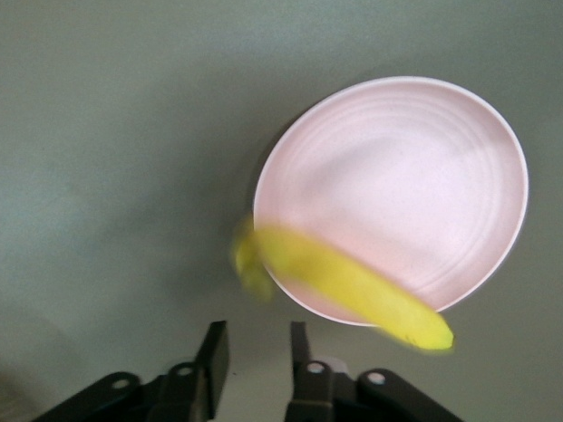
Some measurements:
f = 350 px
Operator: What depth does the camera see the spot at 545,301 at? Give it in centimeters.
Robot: 31.7
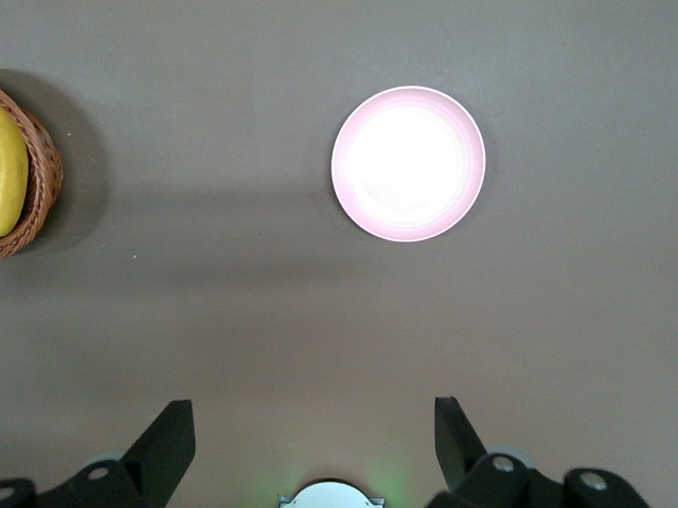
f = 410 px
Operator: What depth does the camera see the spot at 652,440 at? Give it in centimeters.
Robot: 65.3
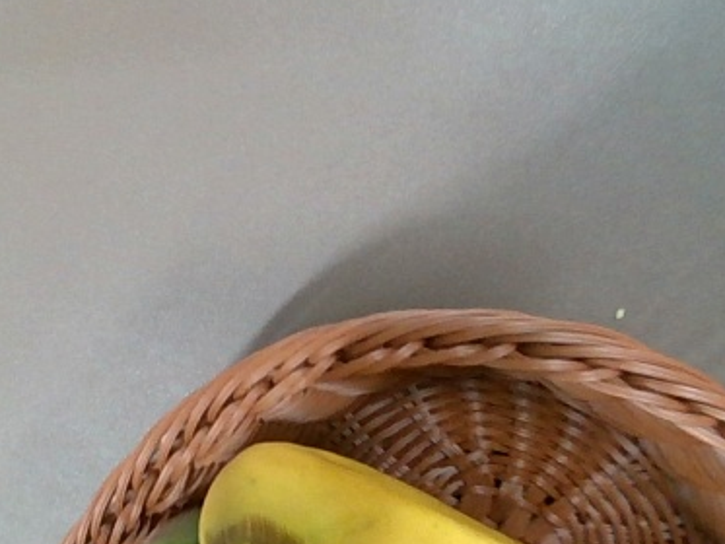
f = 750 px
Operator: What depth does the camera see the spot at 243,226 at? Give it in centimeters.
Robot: 27.3
